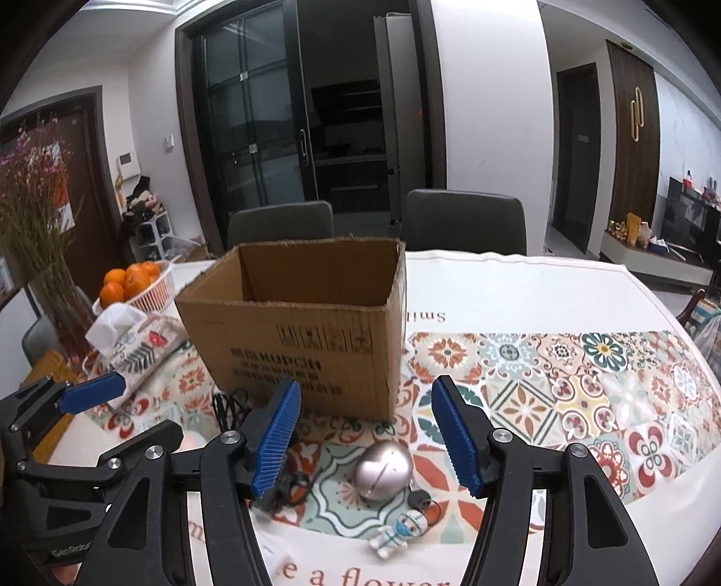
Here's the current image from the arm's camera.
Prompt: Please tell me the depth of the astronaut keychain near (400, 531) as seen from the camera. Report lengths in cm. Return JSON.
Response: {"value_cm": 16.8}

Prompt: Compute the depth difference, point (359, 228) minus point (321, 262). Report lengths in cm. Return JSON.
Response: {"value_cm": 251.6}

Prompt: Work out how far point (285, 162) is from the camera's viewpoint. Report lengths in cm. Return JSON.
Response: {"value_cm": 141.5}

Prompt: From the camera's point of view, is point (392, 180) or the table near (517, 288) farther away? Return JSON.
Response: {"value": "point (392, 180)"}

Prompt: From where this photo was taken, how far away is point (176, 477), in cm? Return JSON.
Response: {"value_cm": 6.1}

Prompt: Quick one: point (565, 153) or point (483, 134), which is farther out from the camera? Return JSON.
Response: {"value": "point (565, 153)"}

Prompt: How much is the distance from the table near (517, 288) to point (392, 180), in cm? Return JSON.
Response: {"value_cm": 129.7}

